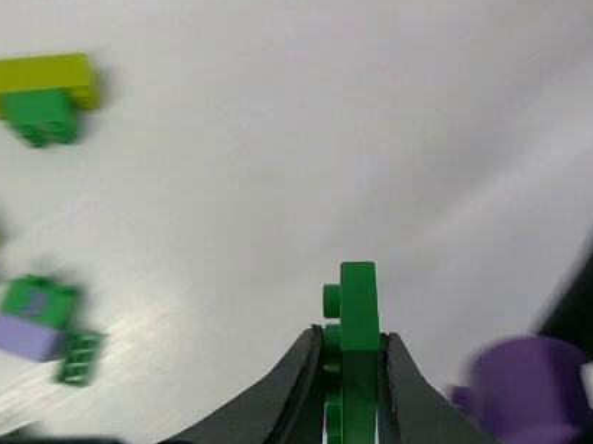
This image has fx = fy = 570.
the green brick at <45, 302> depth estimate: 30.4 cm
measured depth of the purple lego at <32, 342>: 30.1 cm
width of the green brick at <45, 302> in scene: 2.3 cm
